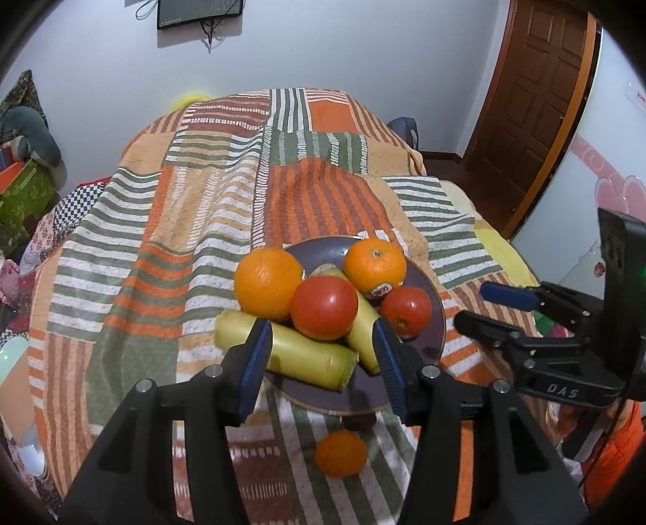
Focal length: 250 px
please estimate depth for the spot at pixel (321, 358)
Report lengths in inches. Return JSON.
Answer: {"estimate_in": 6.7}
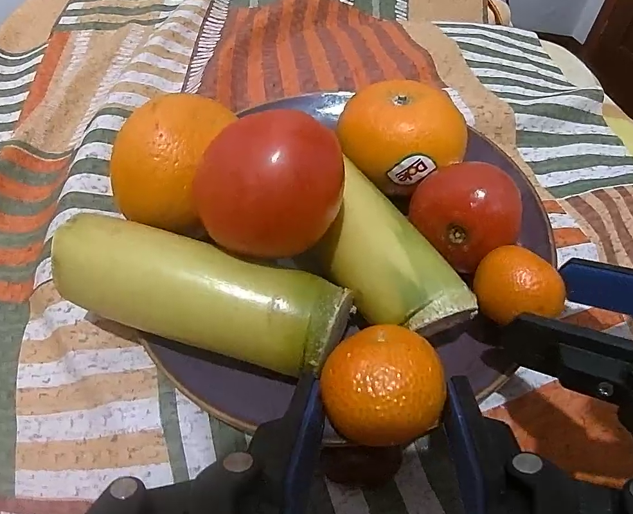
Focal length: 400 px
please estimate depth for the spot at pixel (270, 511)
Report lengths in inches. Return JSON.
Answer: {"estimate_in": 2.6}
